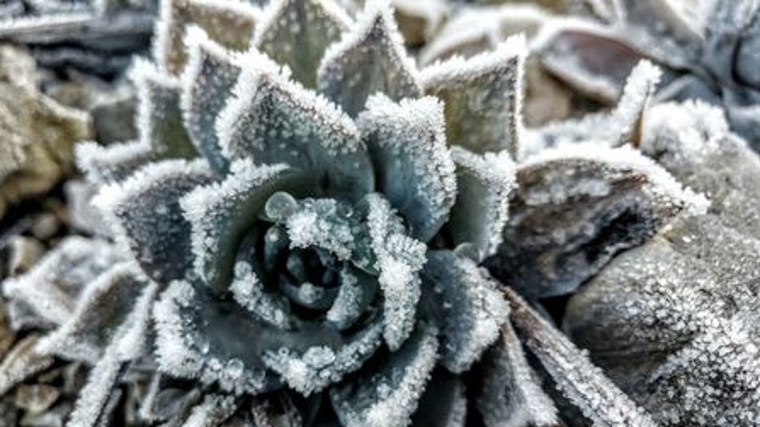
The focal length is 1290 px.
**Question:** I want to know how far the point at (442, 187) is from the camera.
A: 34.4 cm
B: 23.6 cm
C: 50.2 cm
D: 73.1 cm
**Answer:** B

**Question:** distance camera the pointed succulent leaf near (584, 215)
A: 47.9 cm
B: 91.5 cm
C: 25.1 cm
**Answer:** C

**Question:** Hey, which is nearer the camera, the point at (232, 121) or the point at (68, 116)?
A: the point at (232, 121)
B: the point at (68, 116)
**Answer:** A

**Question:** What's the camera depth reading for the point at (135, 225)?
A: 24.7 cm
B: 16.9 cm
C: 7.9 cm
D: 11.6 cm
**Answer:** A

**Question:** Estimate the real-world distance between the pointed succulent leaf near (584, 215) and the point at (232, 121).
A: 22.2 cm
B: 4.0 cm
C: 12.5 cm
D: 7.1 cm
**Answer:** D

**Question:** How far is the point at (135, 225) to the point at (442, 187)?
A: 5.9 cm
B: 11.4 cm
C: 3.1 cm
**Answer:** A

